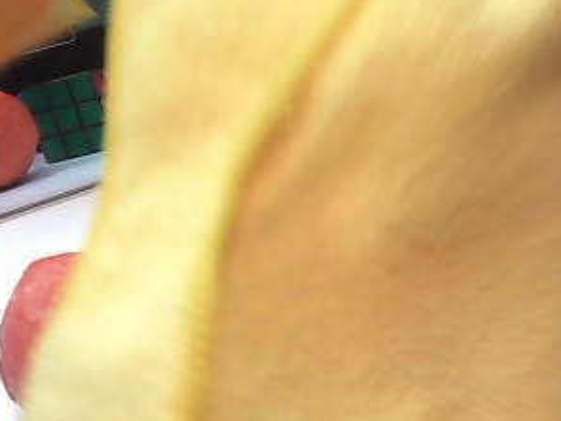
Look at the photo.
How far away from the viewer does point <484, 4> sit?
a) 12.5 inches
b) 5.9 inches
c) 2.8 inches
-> b) 5.9 inches
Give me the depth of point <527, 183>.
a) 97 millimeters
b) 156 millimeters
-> b) 156 millimeters
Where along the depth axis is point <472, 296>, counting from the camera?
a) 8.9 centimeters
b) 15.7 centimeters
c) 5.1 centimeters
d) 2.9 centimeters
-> b) 15.7 centimeters
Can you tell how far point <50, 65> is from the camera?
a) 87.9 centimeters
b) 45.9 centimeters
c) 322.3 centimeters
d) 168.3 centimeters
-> b) 45.9 centimeters
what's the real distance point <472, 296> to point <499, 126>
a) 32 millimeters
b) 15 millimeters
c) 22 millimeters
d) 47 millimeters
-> a) 32 millimeters
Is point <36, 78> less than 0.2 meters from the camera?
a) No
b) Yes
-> a) No
